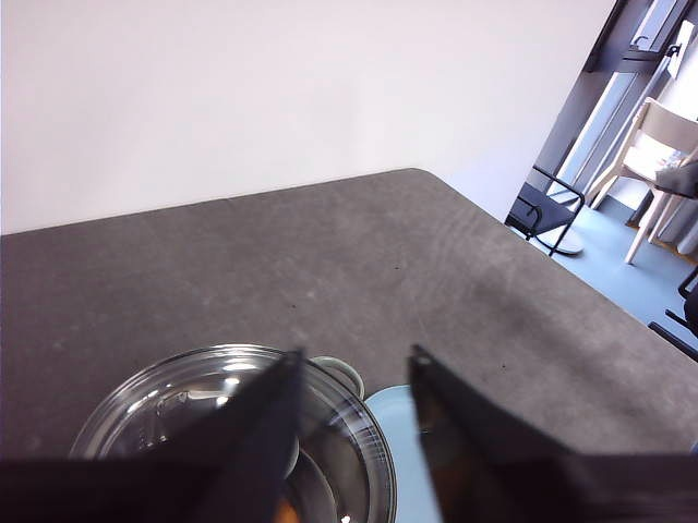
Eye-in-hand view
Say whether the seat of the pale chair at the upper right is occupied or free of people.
free of people
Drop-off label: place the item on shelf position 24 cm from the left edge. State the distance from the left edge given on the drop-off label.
24 cm
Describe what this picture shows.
Dark gripper fingers reach over a shiny round metal item and a light blue item on a dark table, with a white wall and chairs beyond.
Which is at a greater distance from the camera, the point at (197, 404) or the point at (504, 104)?
the point at (504, 104)
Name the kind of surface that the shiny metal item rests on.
a dark grey-brown table
